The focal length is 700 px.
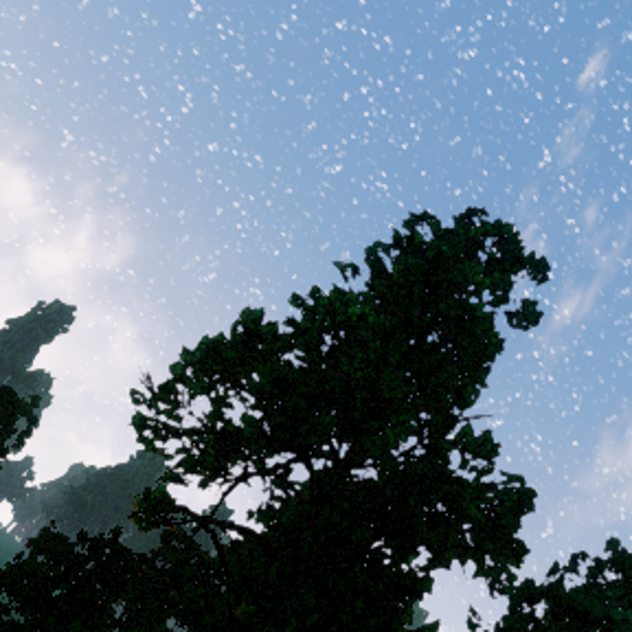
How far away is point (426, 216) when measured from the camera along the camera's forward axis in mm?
49482

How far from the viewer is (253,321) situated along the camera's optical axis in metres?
32.0

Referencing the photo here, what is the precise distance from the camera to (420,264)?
41.8 m

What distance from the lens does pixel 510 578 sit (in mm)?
34877

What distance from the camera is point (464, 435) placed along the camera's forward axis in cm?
3162

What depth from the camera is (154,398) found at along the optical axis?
31.9m

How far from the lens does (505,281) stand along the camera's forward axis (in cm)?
4449

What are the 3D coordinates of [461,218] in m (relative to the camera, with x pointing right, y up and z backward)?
(10.34, 6.54, -47.97)

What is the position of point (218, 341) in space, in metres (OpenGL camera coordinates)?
(-3.87, -1.19, -30.10)

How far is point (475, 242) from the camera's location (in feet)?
152

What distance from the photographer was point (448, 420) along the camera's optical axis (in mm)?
31042

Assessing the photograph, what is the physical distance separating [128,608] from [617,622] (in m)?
41.1

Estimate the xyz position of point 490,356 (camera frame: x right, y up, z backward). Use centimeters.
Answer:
(1099, -262, -4223)
